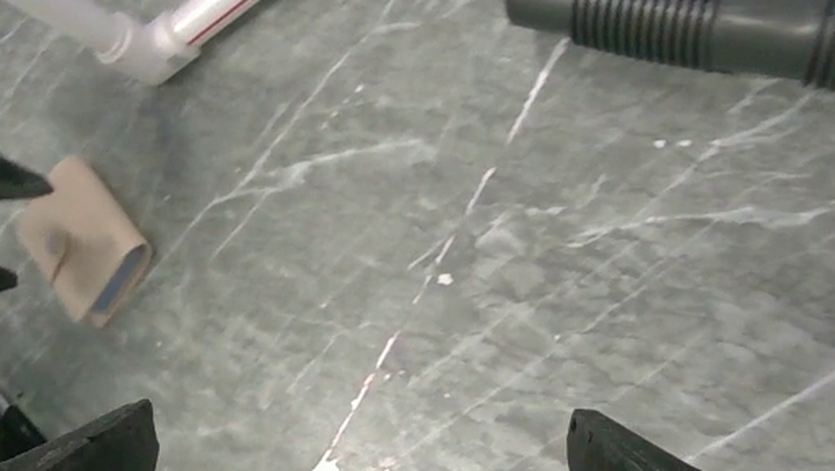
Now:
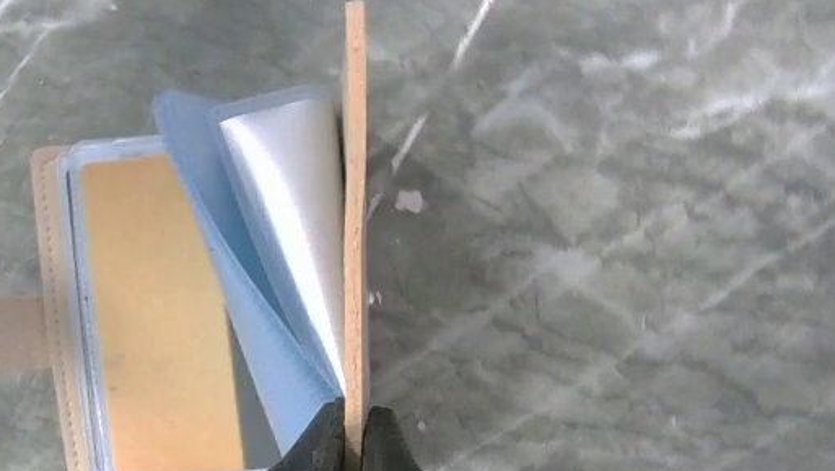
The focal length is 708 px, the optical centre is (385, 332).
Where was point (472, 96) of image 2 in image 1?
[476, 227]
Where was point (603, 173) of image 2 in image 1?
[537, 264]
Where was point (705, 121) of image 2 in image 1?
[584, 239]
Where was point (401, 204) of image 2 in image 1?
[440, 280]
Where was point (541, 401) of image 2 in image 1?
[506, 380]
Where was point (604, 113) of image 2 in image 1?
[537, 235]
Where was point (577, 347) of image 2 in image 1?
[523, 352]
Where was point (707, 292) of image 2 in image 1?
[585, 323]
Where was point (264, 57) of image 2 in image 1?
[376, 207]
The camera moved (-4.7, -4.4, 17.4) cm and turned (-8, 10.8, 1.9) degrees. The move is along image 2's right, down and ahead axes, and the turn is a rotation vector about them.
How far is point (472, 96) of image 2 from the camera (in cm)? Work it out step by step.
Match in image 1: (476, 227)
Lens distortion: small
Corrected for the turn = (476, 227) rotated by (8, -10.8, -1.9) degrees = (337, 123)
Disparity in x = 337 - 472 = -135 px
Pixels from centre = 337 - 385 = -48 px
Depth = (focal length × move right - pixels from centre × move ahead) / disparity = (708 × (-4.7) - (-48) × 17.4) / (-135) = (-3327.6 - (-835.2)) / (-135) = -2492.4 / (-135) = 18.5 cm
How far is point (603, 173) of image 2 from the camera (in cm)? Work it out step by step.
Match in image 1: (537, 264)
Lens distortion: small
Corrected for the turn = (537, 264) rotated by (8, -10.8, -1.9) degrees = (399, 162)
Disparity in x = 399 - 603 = -204 px
Pixels from centre = 399 - 385 = 14 px
Depth = (focal length × move right - pixels from centre × move ahead) / disparity = (708 × (-4.7) - 14 × 17.4) / (-204) = (-3327.6 - 243.6) / (-204) = -3571.2 / (-204) = 17.5 cm
